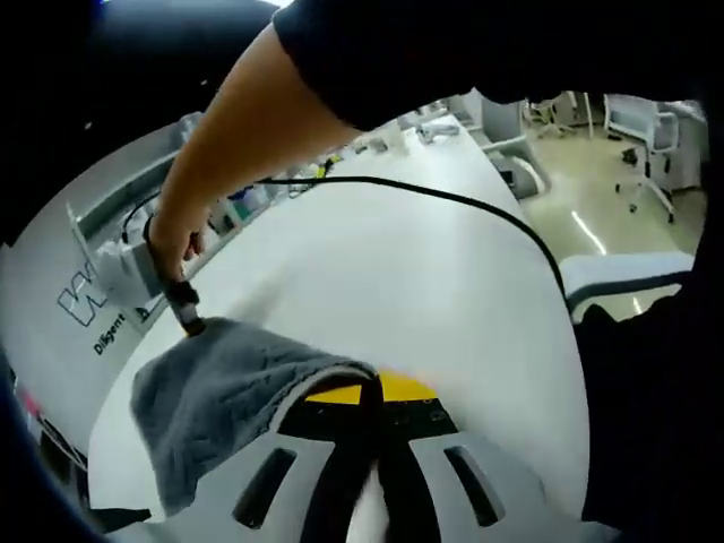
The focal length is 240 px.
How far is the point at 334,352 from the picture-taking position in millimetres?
161

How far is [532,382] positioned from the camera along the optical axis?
0.267 feet

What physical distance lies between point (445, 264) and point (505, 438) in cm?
13.5

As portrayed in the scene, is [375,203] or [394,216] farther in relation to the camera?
[375,203]

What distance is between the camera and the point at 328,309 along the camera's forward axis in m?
0.207

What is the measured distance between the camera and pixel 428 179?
1.183 feet

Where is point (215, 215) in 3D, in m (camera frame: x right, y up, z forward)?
(-1.938, 0.705, 2.605)

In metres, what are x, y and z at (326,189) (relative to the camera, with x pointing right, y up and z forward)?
(-0.129, 0.263, 0.747)

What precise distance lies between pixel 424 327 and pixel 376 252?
0.121m

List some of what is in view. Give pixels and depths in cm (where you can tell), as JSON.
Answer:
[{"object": "black cable", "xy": [454, 198]}, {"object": "grey towel", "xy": [221, 390]}, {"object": "white table", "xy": [430, 294], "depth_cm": 16.3}]

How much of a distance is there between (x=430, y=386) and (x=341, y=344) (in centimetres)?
7.6

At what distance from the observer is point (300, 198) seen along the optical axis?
0.906m

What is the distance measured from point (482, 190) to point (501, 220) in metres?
0.077

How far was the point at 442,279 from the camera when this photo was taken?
169 millimetres

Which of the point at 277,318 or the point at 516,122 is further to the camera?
the point at 516,122

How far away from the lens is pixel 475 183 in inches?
10.57

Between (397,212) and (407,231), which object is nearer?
(407,231)

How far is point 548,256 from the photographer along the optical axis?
12.8 centimetres
